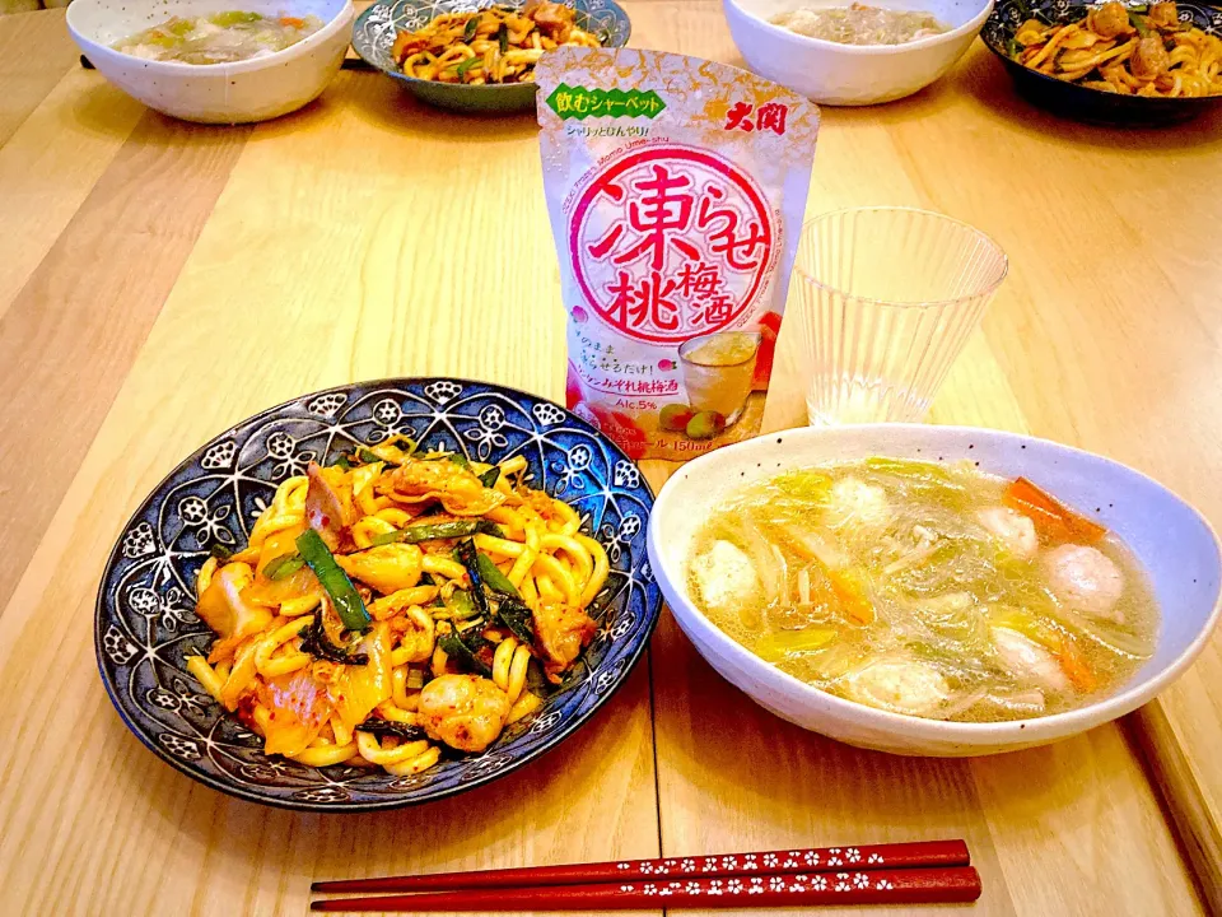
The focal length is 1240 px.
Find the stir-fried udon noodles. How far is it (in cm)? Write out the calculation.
Position in the image: (397, 609)
Endpoints: (187, 666), (603, 552)
Span in pixels = sqrt((603 - 187)^2 + (666 - 552)^2) = 431 px
Actual span: about 15.9 cm
Depth = focal length * actual span / span in pixels = 1240 * 15.9 / 431 = 45.7 cm
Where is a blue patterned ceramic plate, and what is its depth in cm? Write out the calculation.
Position in the image: (247, 489)
Endpoints: (98, 657), (648, 489)
Span in pixels = sqrt((648 - 98)^2 + (657 - 489)^2) = 575 px
Actual span: about 21.8 cm
Depth = focal length * actual span / span in pixels = 1240 * 21.8 / 575 = 47.0 cm
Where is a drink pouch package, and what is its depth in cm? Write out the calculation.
Position in the image: (672, 238)
Endpoints: (665, 55), (680, 460)
Span in pixels = sqrt((680 - 665)^2 + (460 - 55)^2) = 405 px
Actual span: about 15.8 cm
Depth = focal length * actual span / span in pixels = 1240 * 15.8 / 405 = 48.4 cm
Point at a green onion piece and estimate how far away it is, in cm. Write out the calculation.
Position in the image: (428, 533)
Endpoints: (369, 540), (479, 525)
Span in pixels = sqrt((479 - 369)^2 + (540 - 525)^2) = 111 px
Actual span: about 4.4 cm
Depth = focal length * actual span / span in pixels = 1240 * 4.4 / 111 = 49.2 cm
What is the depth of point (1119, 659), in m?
0.413
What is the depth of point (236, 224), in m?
0.719
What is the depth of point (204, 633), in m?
0.459
